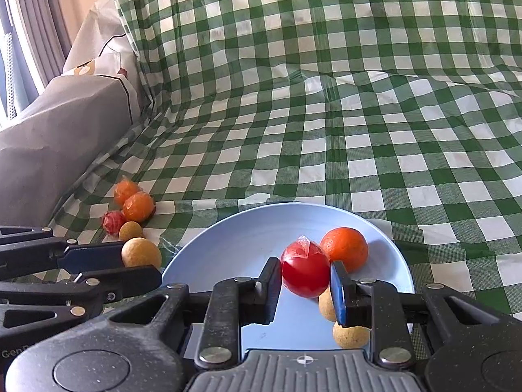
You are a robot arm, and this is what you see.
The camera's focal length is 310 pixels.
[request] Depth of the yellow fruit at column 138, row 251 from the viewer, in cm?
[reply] 17.1
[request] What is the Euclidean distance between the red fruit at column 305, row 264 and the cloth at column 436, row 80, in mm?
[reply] 440
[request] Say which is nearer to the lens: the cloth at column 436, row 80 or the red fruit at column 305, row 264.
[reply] red fruit
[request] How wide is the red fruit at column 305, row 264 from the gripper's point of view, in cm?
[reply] 3.0
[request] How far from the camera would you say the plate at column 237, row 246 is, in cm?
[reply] 28.0
